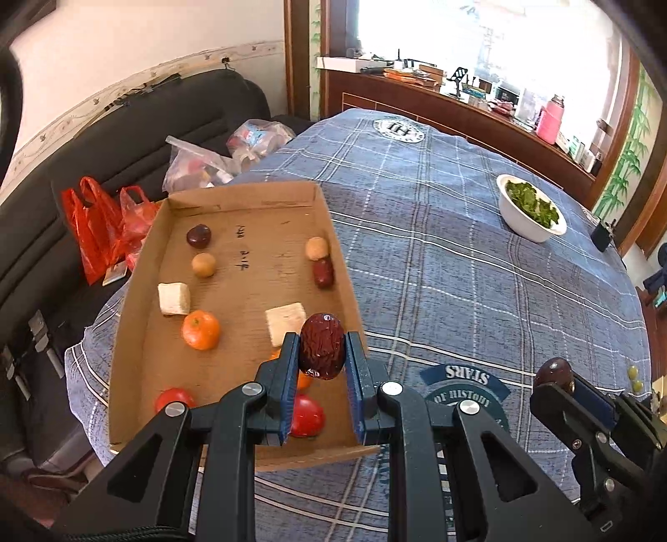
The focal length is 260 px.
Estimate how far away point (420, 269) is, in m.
0.280
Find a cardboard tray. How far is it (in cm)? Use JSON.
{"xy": [251, 204], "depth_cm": 32.1}
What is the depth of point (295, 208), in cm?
33.0
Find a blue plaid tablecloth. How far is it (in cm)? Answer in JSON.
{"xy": [458, 271], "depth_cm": 27.8}
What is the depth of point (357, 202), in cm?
34.0
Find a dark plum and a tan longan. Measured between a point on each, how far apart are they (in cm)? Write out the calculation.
Dark plum: at (198, 236), depth ~ 26.4 cm
Tan longan: at (204, 265), depth ~ 23.8 cm
Gap across the image ~ 4.0 cm
Depth gap = 26.4 - 23.8 = 2.6 cm
Total distance = sqrt(gap across the image**2 + depth gap**2) = sqrt(4.0**2 + 2.6**2) = 4.8 cm
